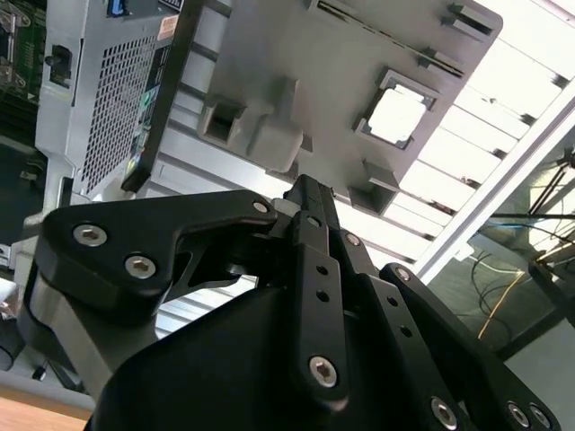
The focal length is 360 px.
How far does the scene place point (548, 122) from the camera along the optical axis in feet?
1.133

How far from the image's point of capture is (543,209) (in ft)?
4.342

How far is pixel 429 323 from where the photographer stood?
0.103 m

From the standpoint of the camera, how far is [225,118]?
33.9cm

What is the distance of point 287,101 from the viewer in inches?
10.30

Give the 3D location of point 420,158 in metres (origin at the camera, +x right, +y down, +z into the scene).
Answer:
(0.140, -0.058, 0.371)

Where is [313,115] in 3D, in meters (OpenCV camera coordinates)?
(0.026, -0.096, 0.345)

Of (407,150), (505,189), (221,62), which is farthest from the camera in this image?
(505,189)

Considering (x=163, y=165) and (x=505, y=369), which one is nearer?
(x=505, y=369)

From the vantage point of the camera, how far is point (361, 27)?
0.303 m

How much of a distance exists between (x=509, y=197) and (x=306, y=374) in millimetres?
1502

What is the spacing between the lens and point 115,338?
0.219 feet

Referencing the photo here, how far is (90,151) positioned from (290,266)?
19.6cm

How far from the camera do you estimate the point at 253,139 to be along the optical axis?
217 mm

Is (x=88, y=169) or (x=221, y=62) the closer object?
(x=88, y=169)

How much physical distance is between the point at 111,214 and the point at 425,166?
35.3 cm

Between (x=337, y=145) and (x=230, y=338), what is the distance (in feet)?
1.023

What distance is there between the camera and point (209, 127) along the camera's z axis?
326 mm

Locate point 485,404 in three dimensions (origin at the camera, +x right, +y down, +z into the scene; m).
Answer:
(0.047, 0.045, 0.083)

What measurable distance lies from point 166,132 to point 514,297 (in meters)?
1.724

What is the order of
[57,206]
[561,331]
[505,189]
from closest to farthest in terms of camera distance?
[57,206] → [505,189] → [561,331]

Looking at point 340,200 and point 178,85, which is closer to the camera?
point 178,85

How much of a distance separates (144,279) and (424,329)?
80 mm
